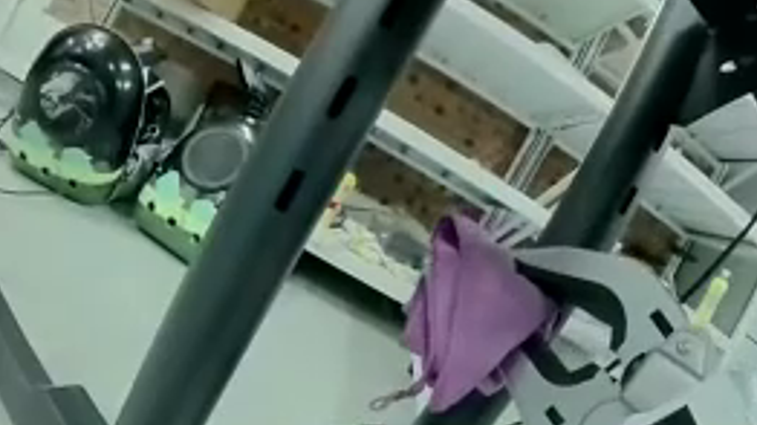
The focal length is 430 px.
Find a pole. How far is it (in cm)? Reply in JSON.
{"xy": [319, 125], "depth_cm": 19.9}
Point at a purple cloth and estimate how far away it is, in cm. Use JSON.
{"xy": [472, 310], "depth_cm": 21.3}
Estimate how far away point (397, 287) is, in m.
1.333
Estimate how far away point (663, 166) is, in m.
1.352
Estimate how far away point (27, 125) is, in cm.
85.4
